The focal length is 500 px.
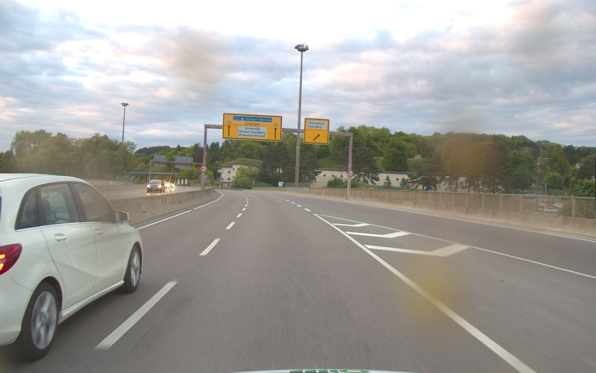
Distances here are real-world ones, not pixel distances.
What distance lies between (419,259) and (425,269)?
123 centimetres

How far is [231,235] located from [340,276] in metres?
6.69

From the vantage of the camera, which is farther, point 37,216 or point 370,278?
point 370,278

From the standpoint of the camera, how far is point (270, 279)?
8157 millimetres

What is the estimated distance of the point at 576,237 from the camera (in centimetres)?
1541

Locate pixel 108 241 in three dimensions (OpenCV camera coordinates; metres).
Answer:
(-2.30, 0.65, 5.92)

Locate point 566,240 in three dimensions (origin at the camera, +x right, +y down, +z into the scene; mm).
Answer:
(7672, 1574, 14558)

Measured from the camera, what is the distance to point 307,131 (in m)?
49.5

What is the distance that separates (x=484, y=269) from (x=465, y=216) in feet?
51.9

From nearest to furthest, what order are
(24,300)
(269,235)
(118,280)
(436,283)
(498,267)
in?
1. (24,300)
2. (118,280)
3. (436,283)
4. (498,267)
5. (269,235)

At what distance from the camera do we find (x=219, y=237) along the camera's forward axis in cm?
1419

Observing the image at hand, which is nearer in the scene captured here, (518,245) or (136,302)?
(136,302)

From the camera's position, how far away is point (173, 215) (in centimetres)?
2241

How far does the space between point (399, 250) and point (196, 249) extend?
474 cm

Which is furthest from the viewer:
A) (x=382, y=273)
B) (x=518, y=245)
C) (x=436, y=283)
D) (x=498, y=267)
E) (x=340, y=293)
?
(x=518, y=245)

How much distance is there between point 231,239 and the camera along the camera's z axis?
13700mm

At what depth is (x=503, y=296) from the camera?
278 inches

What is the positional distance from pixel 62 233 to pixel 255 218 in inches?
669

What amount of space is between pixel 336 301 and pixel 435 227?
12345 mm

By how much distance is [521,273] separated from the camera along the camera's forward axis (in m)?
9.01

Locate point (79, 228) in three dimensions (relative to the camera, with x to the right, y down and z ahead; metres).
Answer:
(-2.44, 0.47, 5.48)

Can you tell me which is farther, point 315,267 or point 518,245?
point 518,245

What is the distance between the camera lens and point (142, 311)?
238 inches
